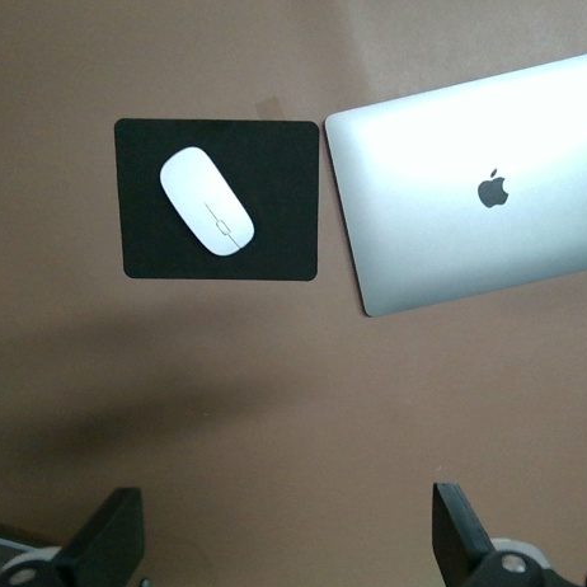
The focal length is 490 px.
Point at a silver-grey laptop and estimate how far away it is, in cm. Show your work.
Position in the image: (493, 183)
Endpoints: (474, 82), (519, 284)
Span in pixels = √((519 − 474)² + (284 − 82)²) = 207 px
Real span ≈ 21.0 cm
Distance from the camera = focal length × real span / span in pixels = 490 × 21.0 / 207 = 49.7 cm
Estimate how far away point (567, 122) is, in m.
0.486
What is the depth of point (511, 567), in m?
0.102
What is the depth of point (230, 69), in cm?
47.8
